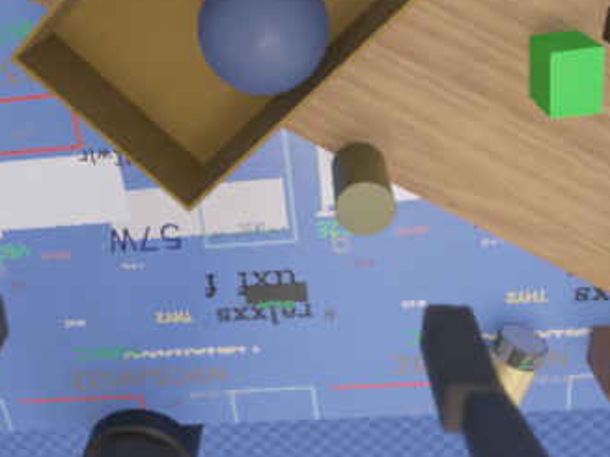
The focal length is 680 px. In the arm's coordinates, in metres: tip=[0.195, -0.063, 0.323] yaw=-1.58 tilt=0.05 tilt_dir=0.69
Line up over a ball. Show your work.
Ball: pixel (263, 28)
Spot straight below the gripper: (275, 9)
Error right in the image ≈ -0.005 m
Error up in the image ≈ -0.009 m
Image right, in the arm's axes = (cos(yaw), sin(yaw)) = (cos(-1.58), sin(-1.58)) = (-0.009, -1.000)
Image up, in the arm's axes = (-sin(yaw), cos(yaw)) = (1.000, -0.009)
Move = error right · image right + error up · image up = -0.005 · (-0.009, -1.000) + (-0.009) · (1.000, -0.009) = (-0.009, 0.005) m
Target = tip + move = (0.195, -0.063) + (-0.009, 0.005) = (0.186, -0.058) m
Length of the move = √((-0.009)² + 0.005²) = 0.010 m
Lined up before moving (within 0.02 m)? 0.010 < 0.02, so yes
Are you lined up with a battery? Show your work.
Battery: pixel (517, 359)
Spot straight below the gripper: (275, 9)
Error right in the image ≈ 0.163 m
Error up in the image ≈ -0.237 m
Image right, in the arm's axes = (cos(yaw), sin(yaw)) = (cos(-1.58), sin(-1.58)) = (-0.009, -1.000)
Image up, in the arm's axes = (-sin(yaw), cos(yaw)) = (1.000, -0.009)
Move = error right · image right + error up · image up = 0.163 · (-0.009, -1.000) + (-0.237) · (1.000, -0.009) = (-0.238, -0.161) m
Target = tip + move = (0.195, -0.063) + (-0.238, -0.161) = (-0.043, -0.224) m
Length of the move = √((-0.238)² + (-0.161)²) = 0.287 m
Lined up (within 0.02 m)? 0.287 ≥ 0.02, so no
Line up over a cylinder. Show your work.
Cylinder: pixel (362, 189)
Spot straight below the gripper: (275, 9)
Error right in the image ≈ 0.051 m
Error up in the image ≈ -0.102 m
Image right, in the arm's axes = (cos(yaw), sin(yaw)) = (cos(-1.58), sin(-1.58)) = (-0.009, -1.000)
Image up, in the arm's axes = (-sin(yaw), cos(yaw)) = (1.000, -0.009)
Move = error right · image right + error up · image up = 0.051 · (-0.009, -1.000) + (-0.102) · (1.000, -0.009) = (-0.102, -0.050) m
Target = tip + move = (0.195, -0.063) + (-0.102, -0.050) = (0.093, -0.113) m
Length of the move = √((-0.102)² + (-0.050)²) = 0.114 m
Lined up before moving (within 0.02 m)? 0.114 ≥ 0.02, so no
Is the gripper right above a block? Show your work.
Block: pixel (566, 73)
Spot straight below the gripper: (275, 9)
Error right in the image ≈ 0.156 m
Error up in the image ≈ -0.039 m
Image right, in the arm's axes = (cos(yaw), sin(yaw)) = (cos(-1.58), sin(-1.58)) = (-0.009, -1.000)
Image up, in the arm's axes = (-sin(yaw), cos(yaw)) = (1.000, -0.009)
Move = error right · image right + error up · image up = 0.156 · (-0.009, -1.000) + (-0.039) · (1.000, -0.009) = (-0.040, -0.156) m
Target = tip + move = (0.195, -0.063) + (-0.040, -0.156) = (0.155, -0.219) m
Length of the move = √((-0.040)² + (-0.156)²) = 0.161 m
Lined up (within 0.02 m)? 0.161 ≥ 0.02, so no
